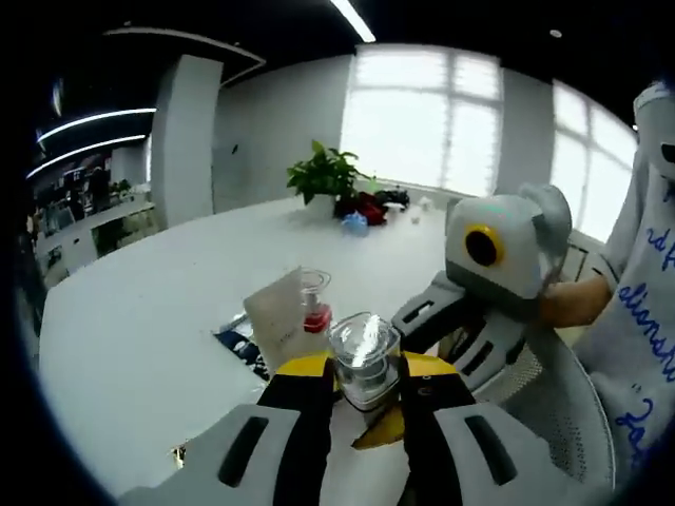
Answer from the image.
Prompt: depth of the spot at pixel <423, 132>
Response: 1986 mm

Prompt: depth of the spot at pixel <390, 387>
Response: 100 mm

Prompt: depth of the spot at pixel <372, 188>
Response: 1631 mm

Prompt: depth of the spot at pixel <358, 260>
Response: 653 mm

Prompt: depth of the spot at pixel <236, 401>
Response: 212 mm

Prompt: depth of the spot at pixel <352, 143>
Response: 2227 mm

